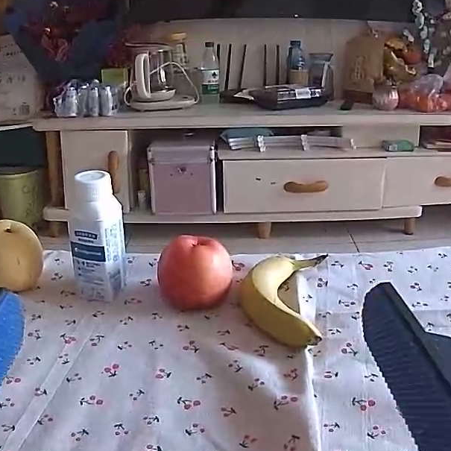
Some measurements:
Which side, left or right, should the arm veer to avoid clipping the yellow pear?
right
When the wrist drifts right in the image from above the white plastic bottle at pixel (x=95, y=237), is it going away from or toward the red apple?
toward
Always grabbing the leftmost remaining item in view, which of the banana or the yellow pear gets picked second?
the banana
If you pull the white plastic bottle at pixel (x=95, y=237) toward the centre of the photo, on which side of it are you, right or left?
right
